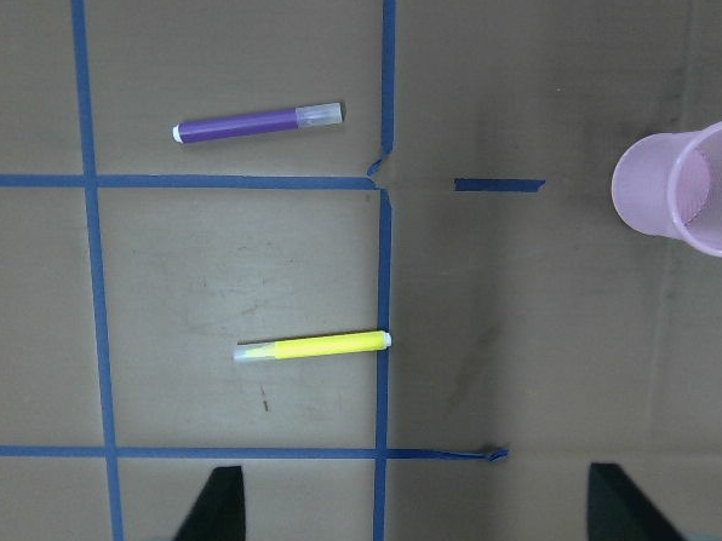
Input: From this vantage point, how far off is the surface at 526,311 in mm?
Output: 476 millimetres.
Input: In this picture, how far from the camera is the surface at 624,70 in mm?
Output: 438 millimetres.
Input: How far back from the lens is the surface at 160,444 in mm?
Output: 502 millimetres.
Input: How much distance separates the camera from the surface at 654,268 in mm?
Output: 467 millimetres.
